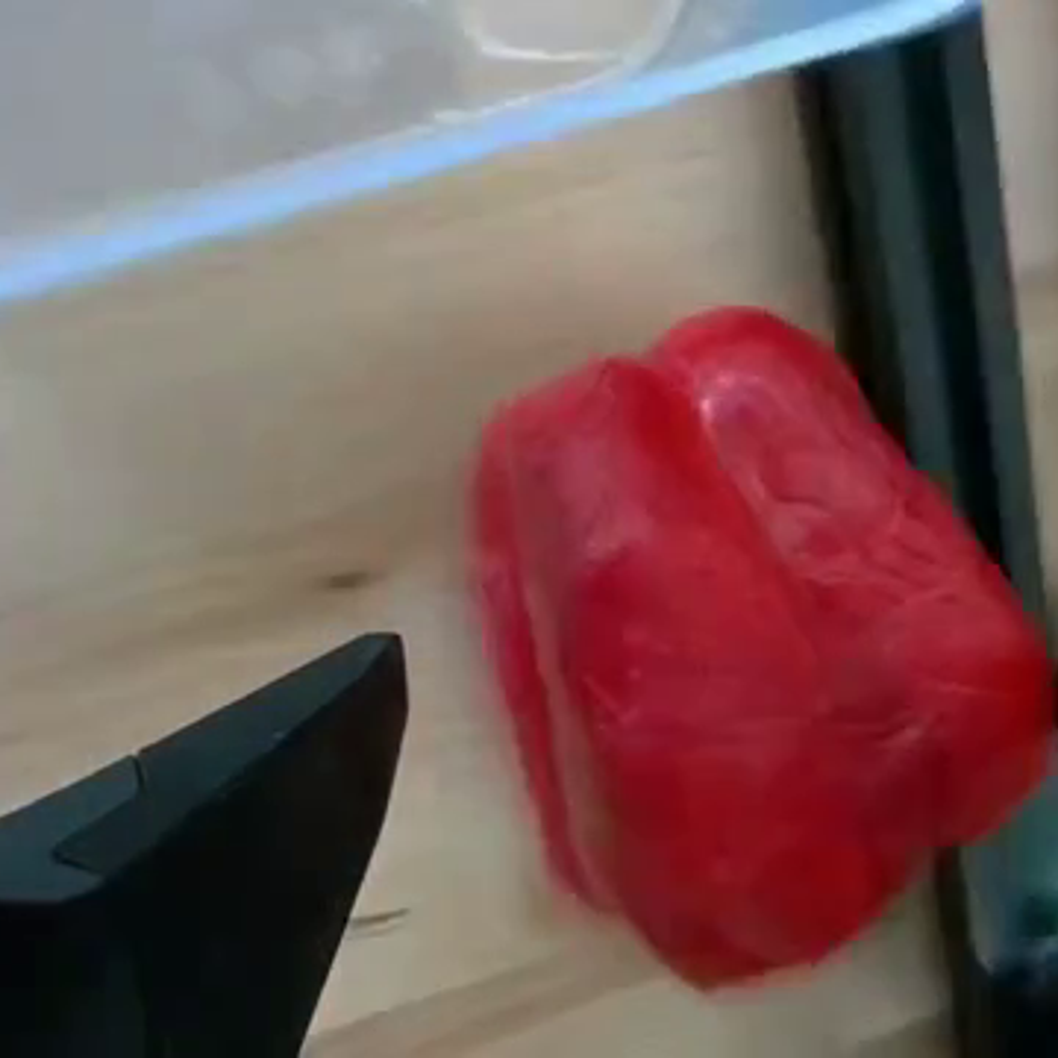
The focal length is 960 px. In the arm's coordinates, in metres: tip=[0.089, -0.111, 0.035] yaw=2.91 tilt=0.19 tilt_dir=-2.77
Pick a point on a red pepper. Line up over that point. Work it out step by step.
Red pepper: at (745, 648)
Where the gripper would land: (757, 689)
Offset right in the picture ≈ -0.003 m
Offset up in the picture ≈ 0.007 m
Picture right, in the arm's axes = (cos(yaw), sin(yaw)) = (cos(2.91), sin(2.91)) = (-0.973, 0.230)
Picture up, in the arm's axes = (-sin(yaw), cos(yaw)) = (-0.230, -0.973)
Move = offset right × picture right + offset up × picture up = -0.003 × (-0.973, 0.230) + 0.007 × (-0.230, -0.973) = (0.001, -0.008) m
Goal = tip + move = (0.089, -0.111) + (0.001, -0.008) = (0.090, -0.119) m
Length of the move = √(0.001² + (-0.008)²) = 0.008 m
Lined up before moving (within 0.02 m)? 0.008 < 0.02, so yes
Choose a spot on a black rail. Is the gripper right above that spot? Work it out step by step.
Black rail: at (906, 327)
Where the gripper would land: (757, 689)
Offset right in the picture ≈ 0.033 m
Offset up in the picture ≈ 0.039 m
Picture right, in the arm's axes = (cos(yaw), sin(yaw)) = (cos(2.91), sin(2.91)) = (-0.973, 0.230)
Picture up, in the arm's axes = (-sin(yaw), cos(yaw)) = (-0.230, -0.973)
Move = offset right × picture right + offset up × picture up = 0.033 × (-0.973, 0.230) + 0.039 × (-0.230, -0.973) = (-0.041, -0.030) m
Goal = tip + move = (0.089, -0.111) + (-0.041, -0.030) = (0.048, -0.141) m
Length of the move = √((-0.041)² + (-0.030)²) = 0.051 m
Lined up (within 0.02 m)? 0.051 ≥ 0.02, so no
